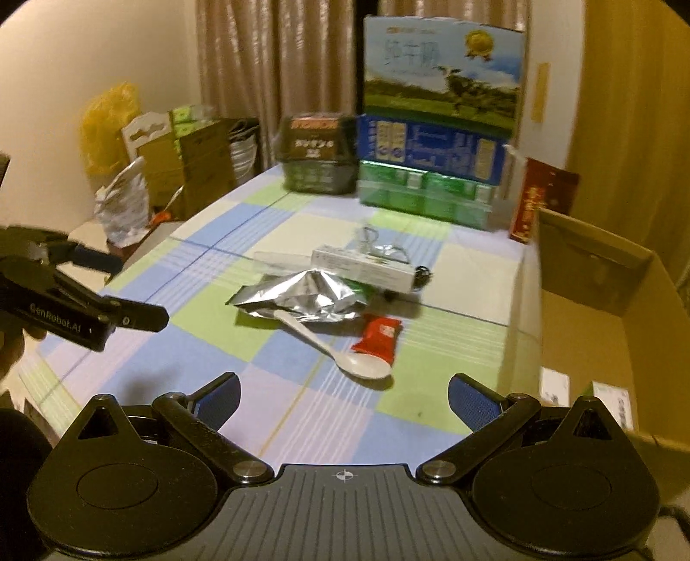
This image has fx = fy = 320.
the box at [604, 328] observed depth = 363 millimeters
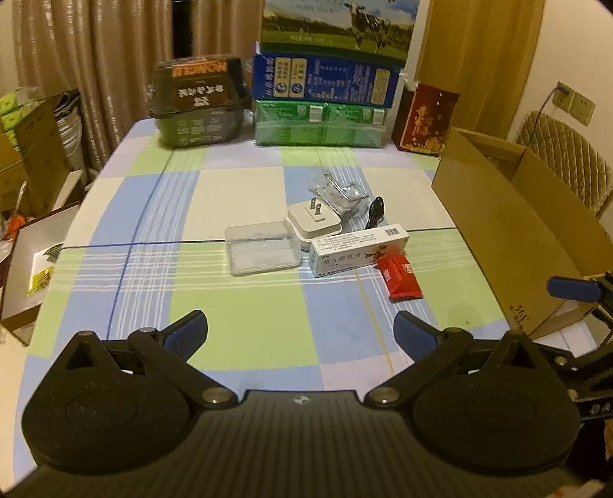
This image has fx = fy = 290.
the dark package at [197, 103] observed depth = 437 millimeters
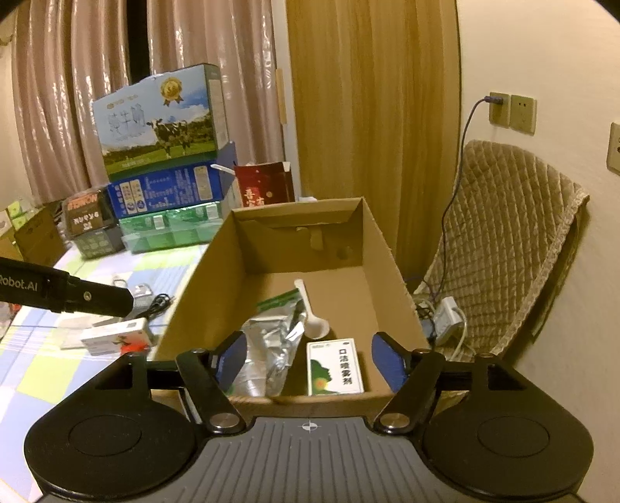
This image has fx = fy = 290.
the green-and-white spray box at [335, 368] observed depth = 295 millimeters
